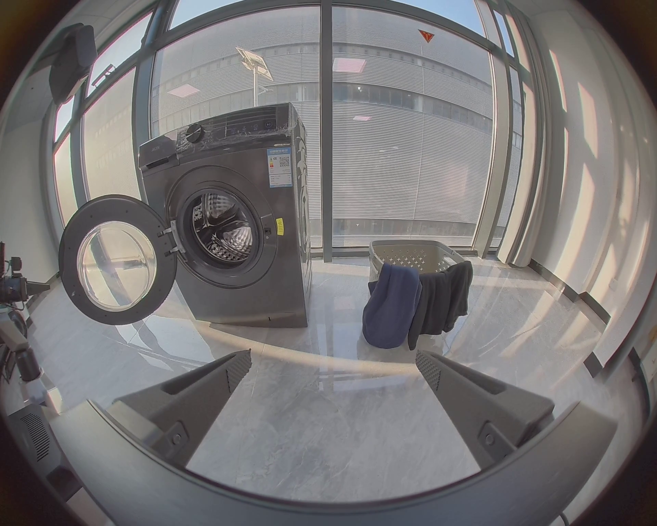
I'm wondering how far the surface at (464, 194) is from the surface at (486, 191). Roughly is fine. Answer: ~10 in
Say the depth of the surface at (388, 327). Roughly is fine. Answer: ~24 in
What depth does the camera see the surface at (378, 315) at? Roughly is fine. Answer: ~24 in
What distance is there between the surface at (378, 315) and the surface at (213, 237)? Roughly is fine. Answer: ~32 in
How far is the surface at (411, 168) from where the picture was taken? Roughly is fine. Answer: ~46 in
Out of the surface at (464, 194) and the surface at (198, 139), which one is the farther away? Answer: The surface at (464, 194)
